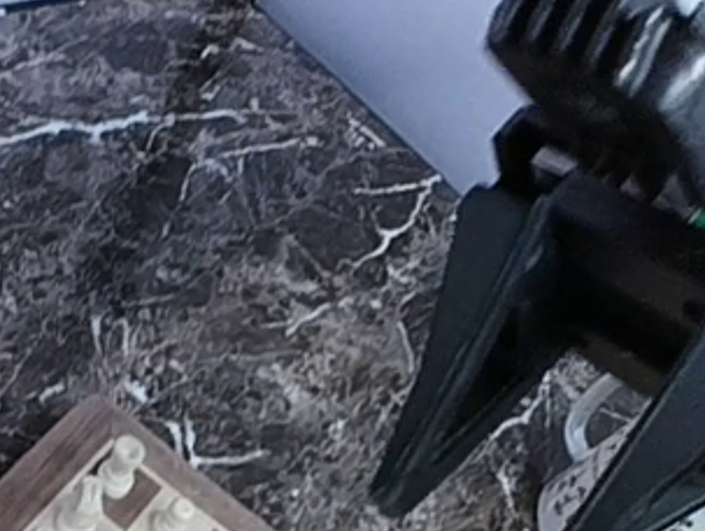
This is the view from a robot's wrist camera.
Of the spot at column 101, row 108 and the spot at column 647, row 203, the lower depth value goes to the spot at column 647, row 203.
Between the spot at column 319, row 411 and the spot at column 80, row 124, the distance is 0.256 metres.
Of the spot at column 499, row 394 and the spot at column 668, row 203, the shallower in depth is the spot at column 668, row 203.
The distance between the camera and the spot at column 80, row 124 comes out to 0.523 metres.
